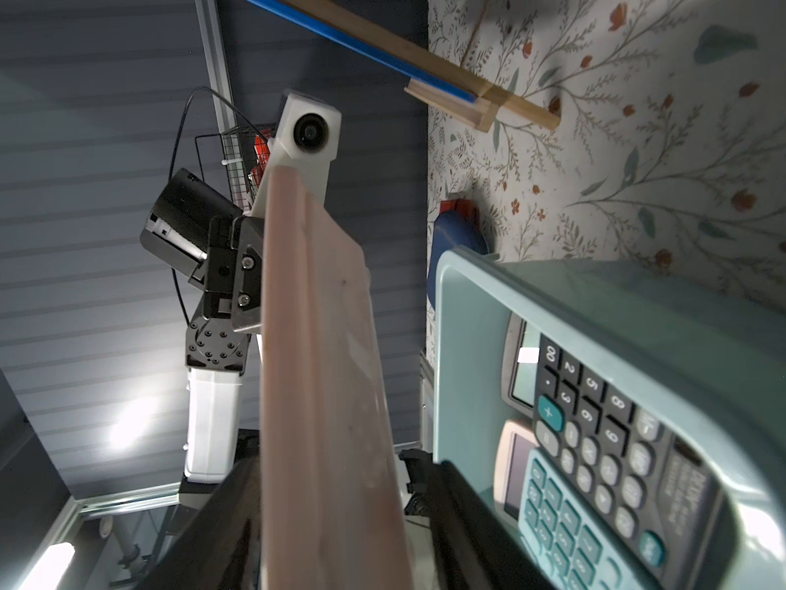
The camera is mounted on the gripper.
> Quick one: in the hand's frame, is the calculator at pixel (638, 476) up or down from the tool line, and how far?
down: 3.0 inches
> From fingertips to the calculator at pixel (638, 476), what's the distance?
about 7.3 inches
